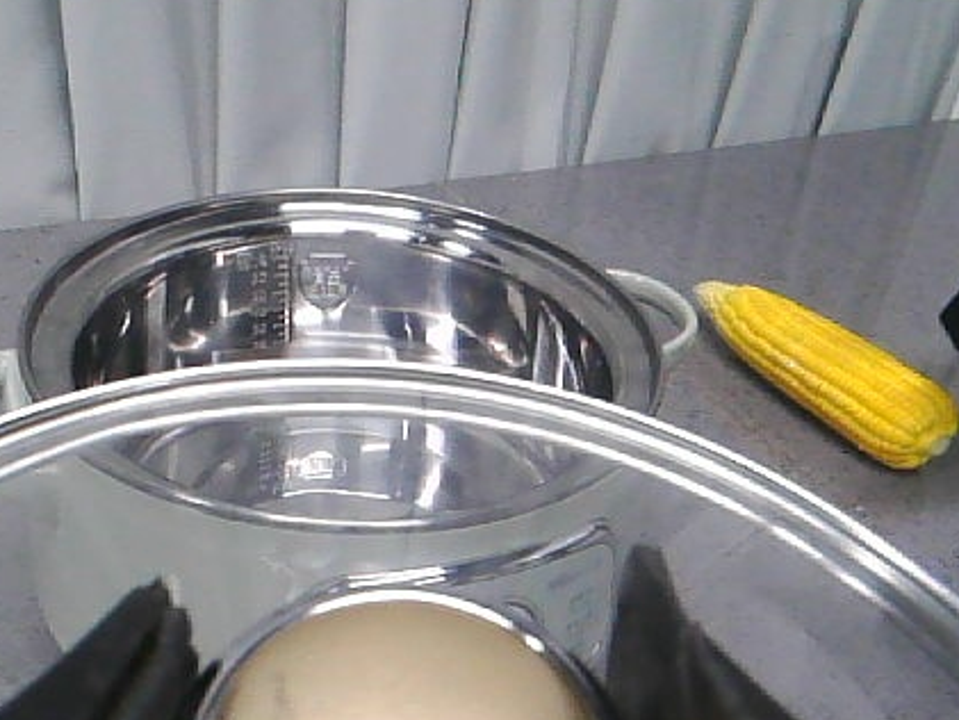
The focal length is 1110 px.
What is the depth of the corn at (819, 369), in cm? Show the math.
Actual size ≈ 4.9 cm
Opposite edges: (798, 402), (846, 330)
Apparent size = √((846 - 798)² + (402 - 330)²) = 87 px
Depth = focal length · actual size / apparent size = 1110 · 4.9 / 87 = 62.5 cm
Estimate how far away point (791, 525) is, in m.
0.185
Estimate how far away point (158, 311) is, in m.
0.473
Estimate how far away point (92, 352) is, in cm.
42.6
